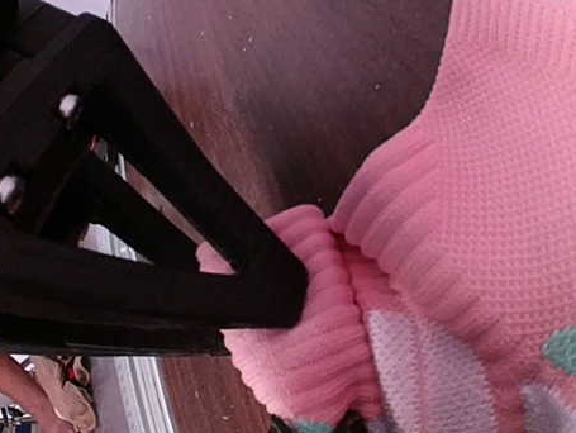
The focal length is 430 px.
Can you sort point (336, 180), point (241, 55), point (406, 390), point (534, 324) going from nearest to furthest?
point (534, 324) → point (406, 390) → point (336, 180) → point (241, 55)

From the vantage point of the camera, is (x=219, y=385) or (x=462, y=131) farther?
(x=219, y=385)

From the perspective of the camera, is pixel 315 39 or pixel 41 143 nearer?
pixel 41 143

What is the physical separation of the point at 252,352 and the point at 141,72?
6.6 centimetres

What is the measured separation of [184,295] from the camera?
79 mm

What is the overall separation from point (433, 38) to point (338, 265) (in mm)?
56

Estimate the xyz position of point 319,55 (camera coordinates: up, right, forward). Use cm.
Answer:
(4.9, 0.9, 12.4)

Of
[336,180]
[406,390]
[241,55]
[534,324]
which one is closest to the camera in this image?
[534,324]

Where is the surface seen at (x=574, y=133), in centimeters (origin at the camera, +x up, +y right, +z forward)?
(1.3, 4.6, 5.7)

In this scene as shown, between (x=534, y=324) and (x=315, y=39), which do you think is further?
(x=315, y=39)

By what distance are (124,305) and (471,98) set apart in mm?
75

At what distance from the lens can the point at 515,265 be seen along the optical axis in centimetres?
6.3

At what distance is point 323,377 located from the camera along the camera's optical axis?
0.280 feet

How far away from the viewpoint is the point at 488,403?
66mm

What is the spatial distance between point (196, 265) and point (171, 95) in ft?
0.50

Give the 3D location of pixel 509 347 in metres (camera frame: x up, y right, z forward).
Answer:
(-0.022, 0.036, 0.062)

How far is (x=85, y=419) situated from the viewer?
0.53 meters

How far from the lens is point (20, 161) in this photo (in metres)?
0.07

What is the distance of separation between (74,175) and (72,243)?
0.02 metres

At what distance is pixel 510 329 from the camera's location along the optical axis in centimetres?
6.2

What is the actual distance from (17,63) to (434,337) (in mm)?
97

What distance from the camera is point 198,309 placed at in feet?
0.26

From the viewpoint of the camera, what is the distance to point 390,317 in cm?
8.6
